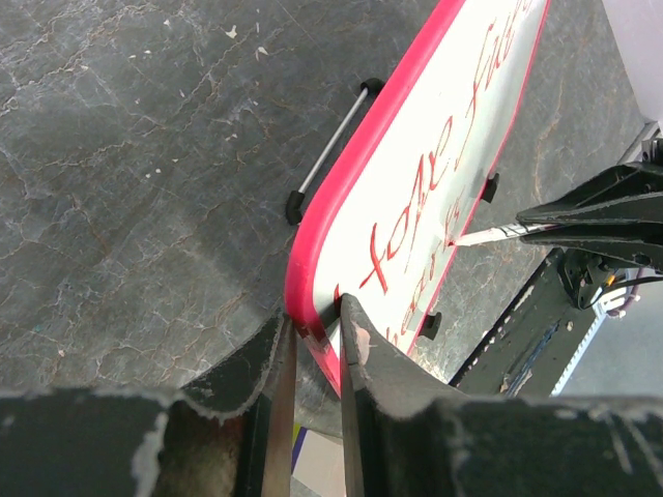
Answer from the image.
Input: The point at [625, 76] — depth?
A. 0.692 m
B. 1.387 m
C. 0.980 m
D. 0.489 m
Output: A
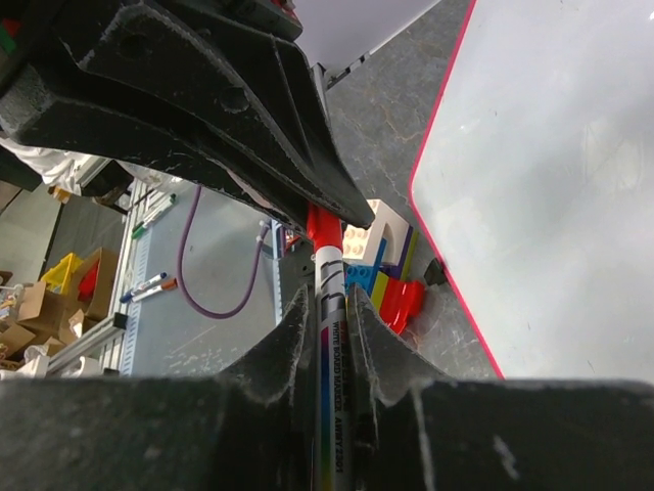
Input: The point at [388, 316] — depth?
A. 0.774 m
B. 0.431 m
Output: B
